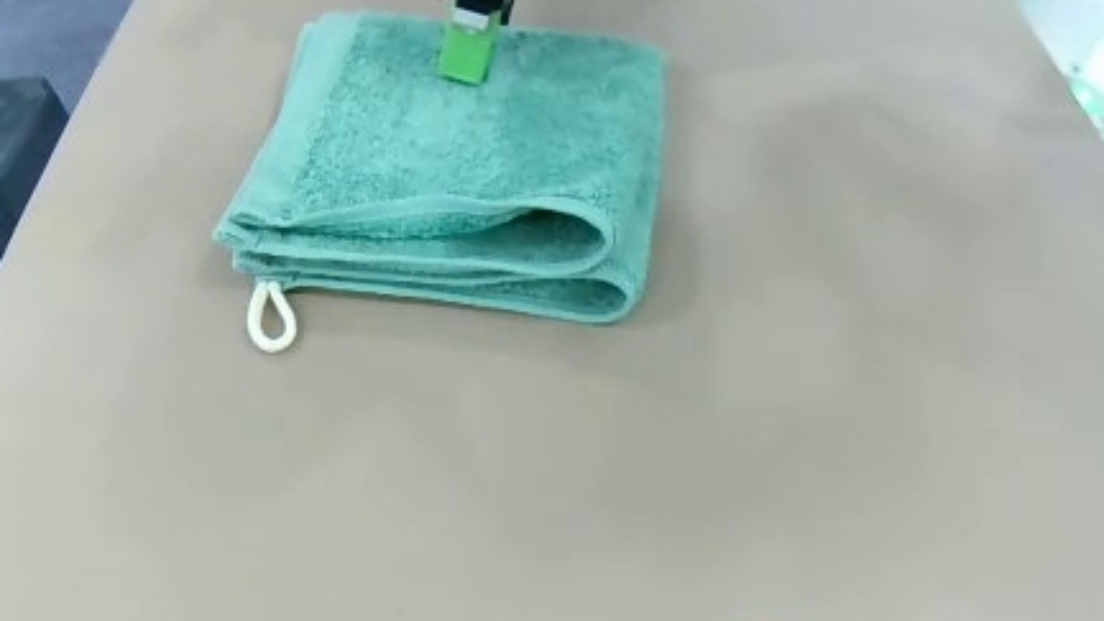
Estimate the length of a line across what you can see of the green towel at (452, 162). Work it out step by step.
Physical span ~ 17.4 cm
Opposite edges: (267, 142), (658, 186)
Span in pixels = sqrt((658 - 267)**2 + (186 - 142)**2) = 393 px
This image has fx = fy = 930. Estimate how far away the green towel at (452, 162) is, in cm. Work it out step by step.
Depth = focal length * physical span / span in pixels = 930 * 17.4 / 393 = 41.2 cm
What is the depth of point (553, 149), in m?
0.389
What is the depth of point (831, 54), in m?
0.483
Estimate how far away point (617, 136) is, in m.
0.392
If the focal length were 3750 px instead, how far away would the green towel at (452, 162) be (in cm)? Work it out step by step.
Depth = focal length * physical span / span in pixels = 3750 * 17.4 / 393 = 166.0 cm
